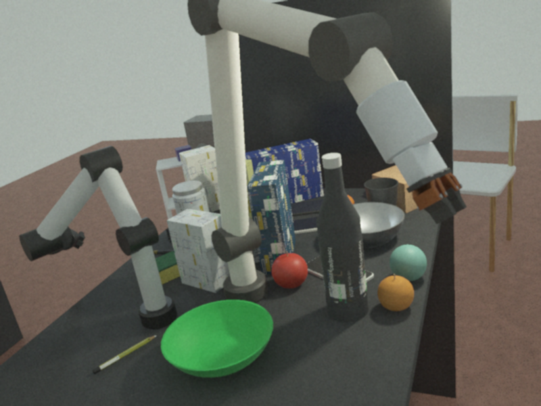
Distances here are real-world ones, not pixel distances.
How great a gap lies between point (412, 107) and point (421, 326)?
0.48m

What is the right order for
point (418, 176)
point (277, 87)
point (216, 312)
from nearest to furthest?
1. point (418, 176)
2. point (216, 312)
3. point (277, 87)

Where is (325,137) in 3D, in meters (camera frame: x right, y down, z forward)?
(0.185, -0.219, 1.689)

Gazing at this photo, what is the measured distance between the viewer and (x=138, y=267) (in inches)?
36.85

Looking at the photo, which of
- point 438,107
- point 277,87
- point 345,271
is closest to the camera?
point 345,271

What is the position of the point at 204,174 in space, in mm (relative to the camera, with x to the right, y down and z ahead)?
(-190, -83, 1451)

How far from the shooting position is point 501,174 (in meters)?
2.69

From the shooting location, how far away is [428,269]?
1.03 m

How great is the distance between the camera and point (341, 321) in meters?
0.91

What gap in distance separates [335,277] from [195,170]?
68.7cm

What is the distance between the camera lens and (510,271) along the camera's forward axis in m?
2.66

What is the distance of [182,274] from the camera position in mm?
1110

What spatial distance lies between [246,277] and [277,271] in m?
0.06

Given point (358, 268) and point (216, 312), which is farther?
point (216, 312)

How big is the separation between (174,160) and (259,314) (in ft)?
5.58

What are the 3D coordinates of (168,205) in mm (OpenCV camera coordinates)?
(-507, 12, 2512)

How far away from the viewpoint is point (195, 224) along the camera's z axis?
3.356 feet

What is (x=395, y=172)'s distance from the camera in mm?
1338

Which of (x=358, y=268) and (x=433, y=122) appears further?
(x=433, y=122)

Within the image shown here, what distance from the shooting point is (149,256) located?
0.94 m

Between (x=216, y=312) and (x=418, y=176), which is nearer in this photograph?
(x=418, y=176)

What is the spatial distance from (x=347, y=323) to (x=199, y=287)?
0.35 meters

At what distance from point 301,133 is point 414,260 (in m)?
0.85
